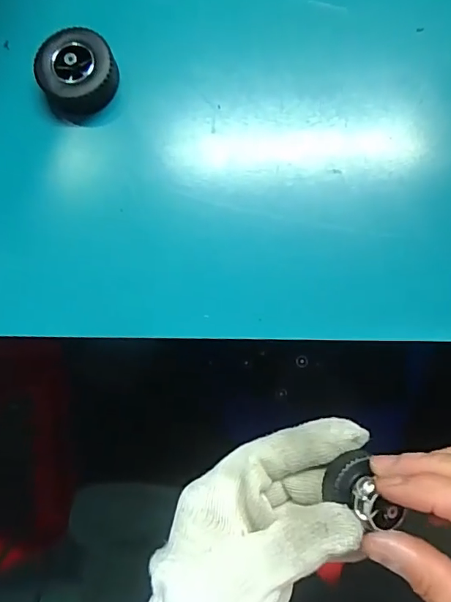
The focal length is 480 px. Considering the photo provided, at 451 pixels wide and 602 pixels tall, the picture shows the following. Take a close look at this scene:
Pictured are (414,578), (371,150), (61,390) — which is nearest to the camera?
(414,578)

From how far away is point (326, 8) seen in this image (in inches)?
17.47

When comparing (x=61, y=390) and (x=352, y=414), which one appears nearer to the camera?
(x=61, y=390)

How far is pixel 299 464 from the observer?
236 mm

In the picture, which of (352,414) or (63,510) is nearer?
(63,510)

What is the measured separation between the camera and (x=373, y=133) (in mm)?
530

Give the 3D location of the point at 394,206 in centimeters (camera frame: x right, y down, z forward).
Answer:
(20.7, -11.6, 58.4)

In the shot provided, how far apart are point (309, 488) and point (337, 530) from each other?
0.035 metres

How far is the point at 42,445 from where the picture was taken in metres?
0.682

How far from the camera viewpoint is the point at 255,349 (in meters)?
0.913

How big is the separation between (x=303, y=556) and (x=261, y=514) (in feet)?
0.102

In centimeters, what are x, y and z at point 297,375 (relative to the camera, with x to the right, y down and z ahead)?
(13.9, 14.3, 91.6)

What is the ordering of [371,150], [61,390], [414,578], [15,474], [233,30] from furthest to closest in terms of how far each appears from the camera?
[61,390] → [15,474] → [371,150] → [233,30] → [414,578]

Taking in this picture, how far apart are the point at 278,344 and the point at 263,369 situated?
2.18 inches

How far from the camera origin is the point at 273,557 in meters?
0.211

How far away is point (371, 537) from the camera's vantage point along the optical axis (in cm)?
21.1

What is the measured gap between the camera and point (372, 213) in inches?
22.95

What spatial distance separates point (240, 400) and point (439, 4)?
2.222 ft

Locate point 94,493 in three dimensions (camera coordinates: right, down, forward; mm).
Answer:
(-202, 296, 733)

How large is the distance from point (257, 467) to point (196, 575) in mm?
55

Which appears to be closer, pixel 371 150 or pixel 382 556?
pixel 382 556

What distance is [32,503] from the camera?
2.166 feet

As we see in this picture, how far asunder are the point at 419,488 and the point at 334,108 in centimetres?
43.3
